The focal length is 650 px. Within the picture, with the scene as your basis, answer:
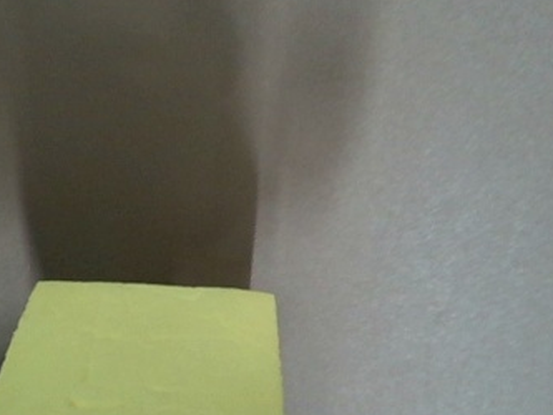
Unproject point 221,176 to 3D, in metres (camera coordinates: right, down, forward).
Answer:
(-0.016, -0.009, 0.187)

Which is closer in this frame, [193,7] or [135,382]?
[135,382]

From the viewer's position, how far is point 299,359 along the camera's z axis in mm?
207

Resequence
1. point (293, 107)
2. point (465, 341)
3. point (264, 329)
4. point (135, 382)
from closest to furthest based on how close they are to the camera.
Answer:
1. point (135, 382)
2. point (264, 329)
3. point (293, 107)
4. point (465, 341)

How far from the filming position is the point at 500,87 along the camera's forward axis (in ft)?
0.575

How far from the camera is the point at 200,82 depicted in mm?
178

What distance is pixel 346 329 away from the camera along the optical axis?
20.2 cm

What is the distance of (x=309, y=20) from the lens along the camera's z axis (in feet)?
0.562

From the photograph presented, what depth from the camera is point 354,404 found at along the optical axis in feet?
0.693

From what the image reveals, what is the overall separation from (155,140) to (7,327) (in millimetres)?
87

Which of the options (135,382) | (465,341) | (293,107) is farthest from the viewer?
(465,341)

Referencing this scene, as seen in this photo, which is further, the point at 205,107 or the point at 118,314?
the point at 205,107

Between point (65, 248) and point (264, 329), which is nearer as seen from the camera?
point (264, 329)

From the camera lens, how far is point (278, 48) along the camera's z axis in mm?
174

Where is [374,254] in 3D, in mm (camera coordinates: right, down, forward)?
(28, 14, 193)

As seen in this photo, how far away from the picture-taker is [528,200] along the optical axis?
185mm

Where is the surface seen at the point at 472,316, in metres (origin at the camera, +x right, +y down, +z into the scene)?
(0.057, 0.032, 0.198)

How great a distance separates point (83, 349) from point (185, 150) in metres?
0.070

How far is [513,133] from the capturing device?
179mm

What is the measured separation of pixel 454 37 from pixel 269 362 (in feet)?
0.309

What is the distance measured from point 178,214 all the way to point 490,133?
0.291ft

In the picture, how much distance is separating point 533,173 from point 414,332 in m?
0.057
